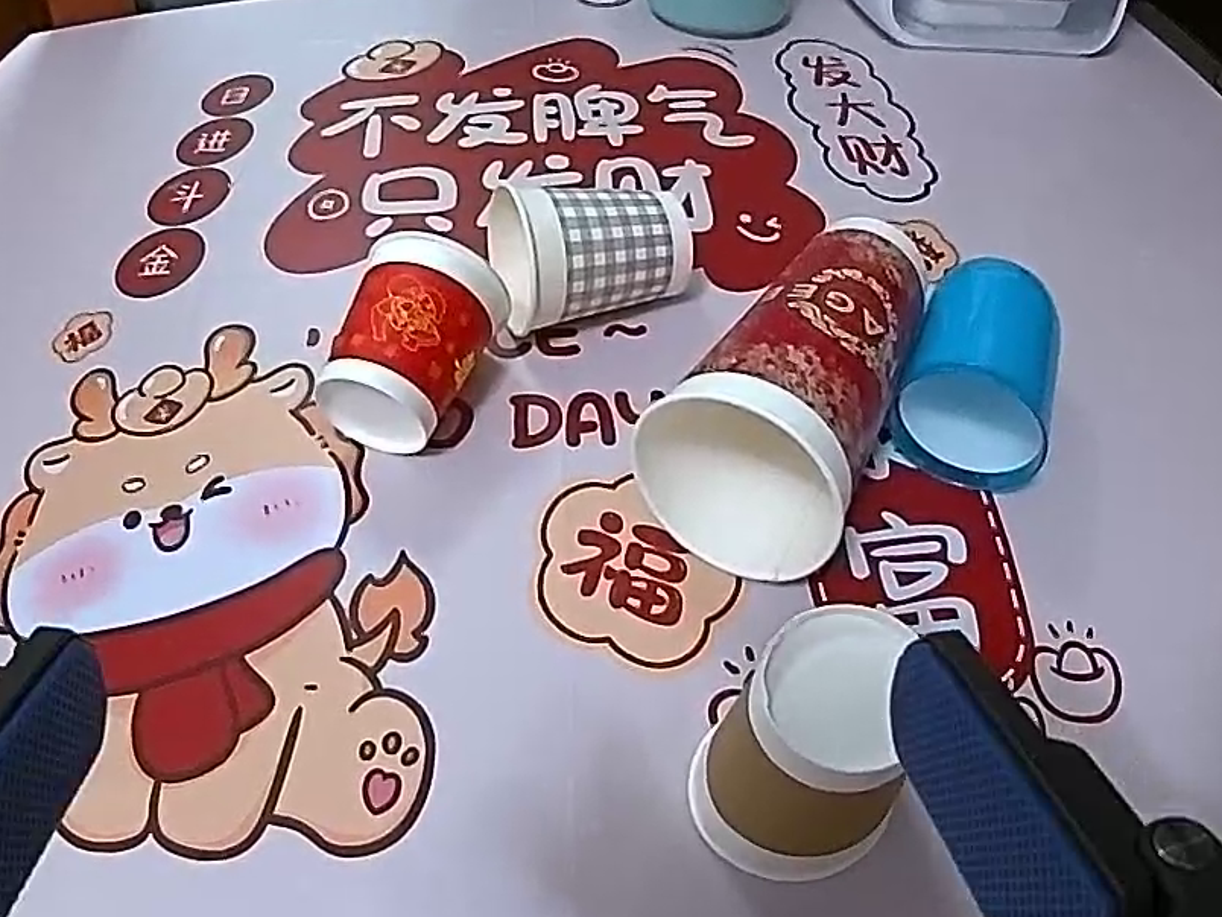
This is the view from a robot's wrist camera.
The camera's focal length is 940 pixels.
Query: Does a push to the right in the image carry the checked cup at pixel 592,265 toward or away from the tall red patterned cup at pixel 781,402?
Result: toward
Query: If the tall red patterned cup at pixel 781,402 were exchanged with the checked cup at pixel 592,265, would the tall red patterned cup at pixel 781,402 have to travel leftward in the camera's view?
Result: yes
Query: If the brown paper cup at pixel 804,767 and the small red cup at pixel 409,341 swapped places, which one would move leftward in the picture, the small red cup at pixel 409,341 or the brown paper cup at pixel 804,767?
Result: the brown paper cup
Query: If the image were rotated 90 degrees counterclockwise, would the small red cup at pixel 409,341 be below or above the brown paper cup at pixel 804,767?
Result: below
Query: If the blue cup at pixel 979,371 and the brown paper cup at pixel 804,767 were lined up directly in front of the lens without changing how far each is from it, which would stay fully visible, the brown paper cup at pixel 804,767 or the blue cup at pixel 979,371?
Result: the brown paper cup
